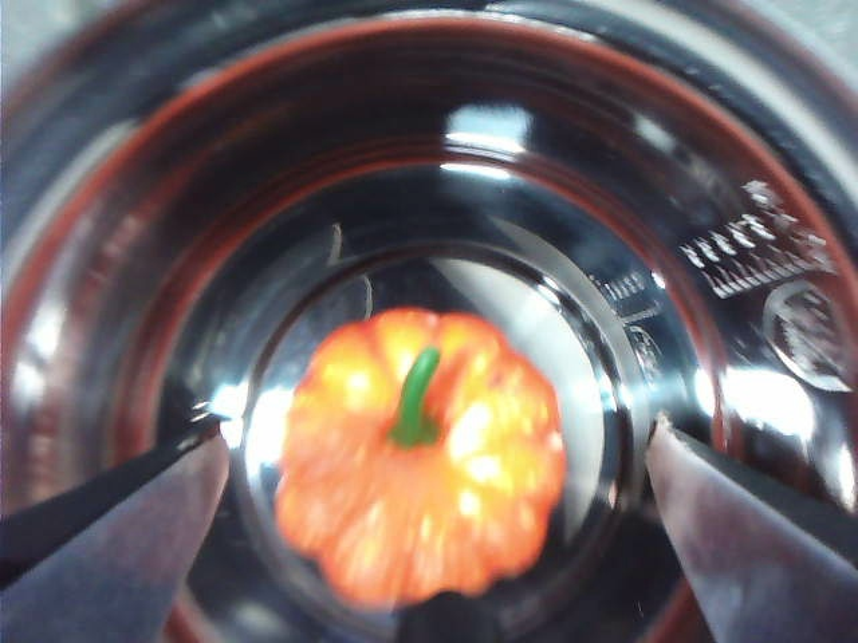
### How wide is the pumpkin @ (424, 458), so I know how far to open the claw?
6.9 centimetres

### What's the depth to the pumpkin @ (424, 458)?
14.8 centimetres

